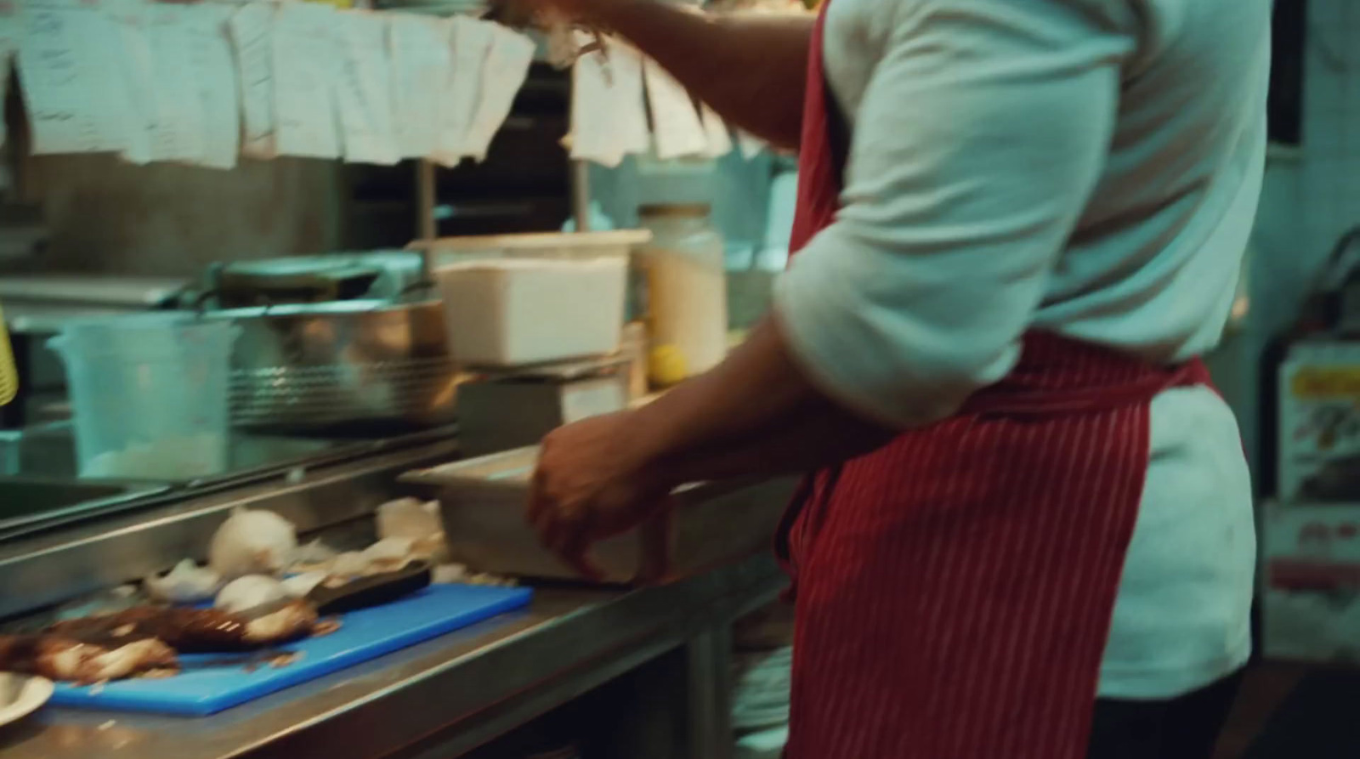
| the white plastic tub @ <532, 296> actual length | 17 cm |
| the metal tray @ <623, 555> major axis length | 32 cm |
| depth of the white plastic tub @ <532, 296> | 207 cm |
